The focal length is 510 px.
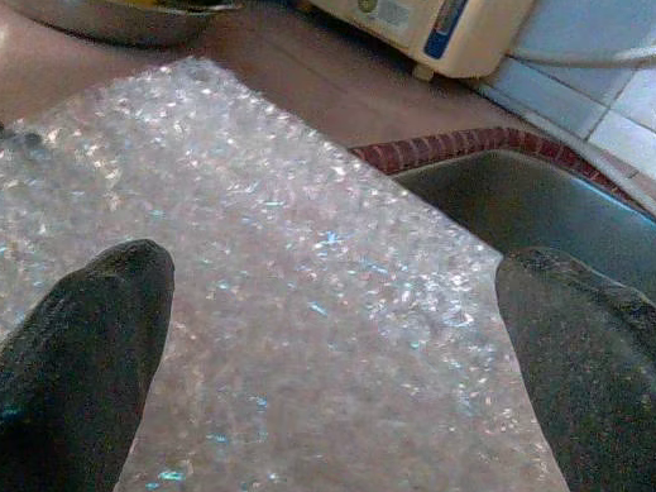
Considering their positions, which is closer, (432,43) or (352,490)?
(352,490)

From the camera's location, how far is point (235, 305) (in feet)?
0.40

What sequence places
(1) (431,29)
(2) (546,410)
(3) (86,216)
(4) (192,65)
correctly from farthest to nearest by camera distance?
(1) (431,29), (4) (192,65), (3) (86,216), (2) (546,410)

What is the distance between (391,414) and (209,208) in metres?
0.07

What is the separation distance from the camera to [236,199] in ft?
0.49

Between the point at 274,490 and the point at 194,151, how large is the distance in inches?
4.24

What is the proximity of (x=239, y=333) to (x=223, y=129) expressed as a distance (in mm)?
86

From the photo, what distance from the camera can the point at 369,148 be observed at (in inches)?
12.21

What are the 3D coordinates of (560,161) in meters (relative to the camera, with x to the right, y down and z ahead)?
(0.208, -0.076, 0.465)

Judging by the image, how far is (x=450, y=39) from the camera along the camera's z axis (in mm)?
425

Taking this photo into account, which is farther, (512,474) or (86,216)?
(86,216)

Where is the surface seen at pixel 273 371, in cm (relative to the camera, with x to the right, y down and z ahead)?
(-1.2, 2.7, 11.0)

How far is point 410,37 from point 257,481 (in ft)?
1.38

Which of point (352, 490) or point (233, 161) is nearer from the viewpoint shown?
point (352, 490)

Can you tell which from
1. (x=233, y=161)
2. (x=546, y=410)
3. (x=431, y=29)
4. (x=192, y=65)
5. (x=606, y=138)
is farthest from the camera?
(x=606, y=138)

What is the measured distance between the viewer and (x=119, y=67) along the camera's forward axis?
0.27 meters

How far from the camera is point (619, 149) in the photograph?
51.0cm

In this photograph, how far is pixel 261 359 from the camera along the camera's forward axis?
11.1cm

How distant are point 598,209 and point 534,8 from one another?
0.735 ft

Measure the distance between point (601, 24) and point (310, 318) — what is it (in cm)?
51.1

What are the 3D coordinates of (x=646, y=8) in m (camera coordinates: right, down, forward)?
(0.287, -0.215, 0.471)

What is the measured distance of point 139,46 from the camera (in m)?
0.30

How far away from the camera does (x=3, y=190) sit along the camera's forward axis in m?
0.13
